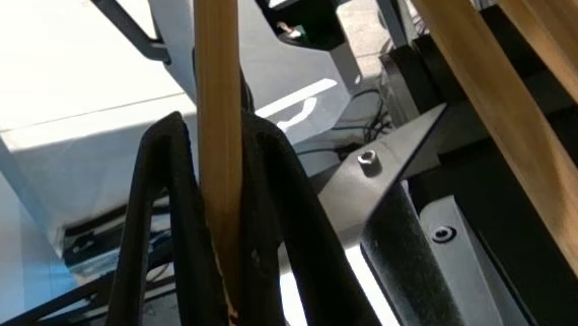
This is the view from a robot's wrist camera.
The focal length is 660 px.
**Question:** Please report the distance between the lens and point (433, 236). I need it in centimetres.
**Answer:** 33.4 centimetres

**Question:** Please report the distance between the lens and point (273, 72). I need it in centimetres.
**Answer:** 72.3 centimetres

**Question:** Please report the distance between the lens and point (467, 245). I need it in centimetres.
**Answer:** 33.6 centimetres

